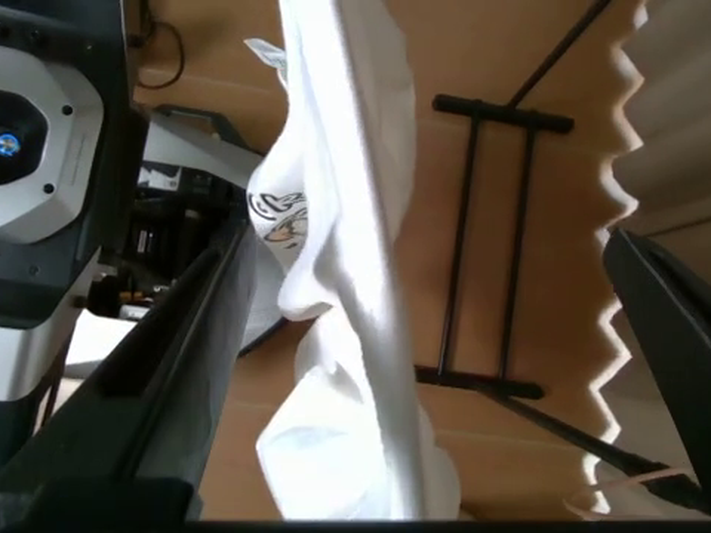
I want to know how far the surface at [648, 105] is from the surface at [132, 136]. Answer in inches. Approx. 46.7 inches
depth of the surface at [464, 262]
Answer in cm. Approx. 123.9 centimetres
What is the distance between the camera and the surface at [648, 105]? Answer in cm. Approx. 113.2 centimetres
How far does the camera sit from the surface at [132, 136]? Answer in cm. Approx. 48.0 centimetres
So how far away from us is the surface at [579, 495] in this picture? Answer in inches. Approx. 46.0 inches
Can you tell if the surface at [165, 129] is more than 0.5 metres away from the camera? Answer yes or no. Yes
